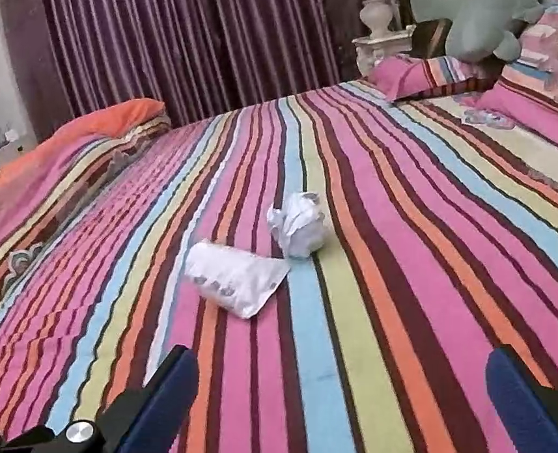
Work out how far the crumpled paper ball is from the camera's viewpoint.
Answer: Around 0.433 m
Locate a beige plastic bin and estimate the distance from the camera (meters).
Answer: I can't see the beige plastic bin here.
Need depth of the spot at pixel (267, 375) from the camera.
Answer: Around 0.315 m
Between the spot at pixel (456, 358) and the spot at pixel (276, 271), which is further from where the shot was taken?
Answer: The spot at pixel (276, 271)
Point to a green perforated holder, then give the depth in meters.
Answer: I can't find the green perforated holder in this picture.
